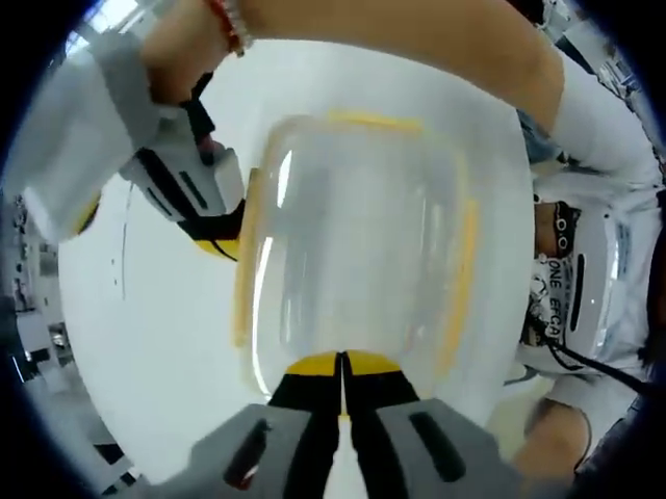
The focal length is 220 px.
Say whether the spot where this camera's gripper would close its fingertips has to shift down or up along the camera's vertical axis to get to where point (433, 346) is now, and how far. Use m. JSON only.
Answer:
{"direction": "down", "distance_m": 0.051}

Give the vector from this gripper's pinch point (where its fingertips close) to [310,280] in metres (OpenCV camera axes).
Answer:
(-0.023, -0.021, 0.079)

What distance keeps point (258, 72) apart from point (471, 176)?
0.986ft

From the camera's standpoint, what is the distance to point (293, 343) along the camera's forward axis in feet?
0.67

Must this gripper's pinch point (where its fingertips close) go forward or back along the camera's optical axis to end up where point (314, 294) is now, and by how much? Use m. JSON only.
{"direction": "forward", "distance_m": 0.079}

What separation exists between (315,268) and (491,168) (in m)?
0.23

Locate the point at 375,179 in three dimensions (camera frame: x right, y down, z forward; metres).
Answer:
(0.036, -0.067, 0.202)

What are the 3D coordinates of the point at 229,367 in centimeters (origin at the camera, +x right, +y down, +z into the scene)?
(-12.6, 13.9, 20.6)

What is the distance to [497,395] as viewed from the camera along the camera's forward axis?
7.46 inches

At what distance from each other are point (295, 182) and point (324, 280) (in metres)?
0.10

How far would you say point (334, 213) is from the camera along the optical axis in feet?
0.67

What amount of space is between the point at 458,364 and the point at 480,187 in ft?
0.65

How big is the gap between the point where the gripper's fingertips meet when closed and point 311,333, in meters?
0.09

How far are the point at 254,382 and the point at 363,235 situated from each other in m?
0.20

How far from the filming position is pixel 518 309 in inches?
7.53

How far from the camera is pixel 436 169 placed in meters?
0.20

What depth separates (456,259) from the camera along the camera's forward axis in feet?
0.65

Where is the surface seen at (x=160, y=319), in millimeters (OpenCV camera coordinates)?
(-238, 96, 212)

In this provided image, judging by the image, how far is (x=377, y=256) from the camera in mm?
201

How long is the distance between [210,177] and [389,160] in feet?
0.56

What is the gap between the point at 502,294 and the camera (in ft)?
0.63

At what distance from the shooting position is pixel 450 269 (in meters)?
0.20
